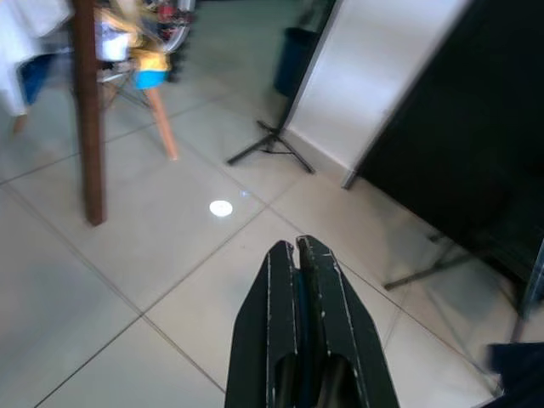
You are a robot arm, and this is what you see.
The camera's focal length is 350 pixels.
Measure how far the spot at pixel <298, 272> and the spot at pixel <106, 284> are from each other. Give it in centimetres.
Straight line: 88.5 cm.
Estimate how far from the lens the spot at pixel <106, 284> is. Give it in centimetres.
Roughly 84.5 cm.
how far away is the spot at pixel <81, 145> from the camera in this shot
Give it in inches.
Estimated at 30.8 in.
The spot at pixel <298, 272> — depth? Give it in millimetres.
Somewhere near 88 mm.
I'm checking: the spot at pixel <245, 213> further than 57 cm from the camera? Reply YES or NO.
YES.
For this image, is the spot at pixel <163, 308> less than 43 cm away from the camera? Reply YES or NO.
NO.
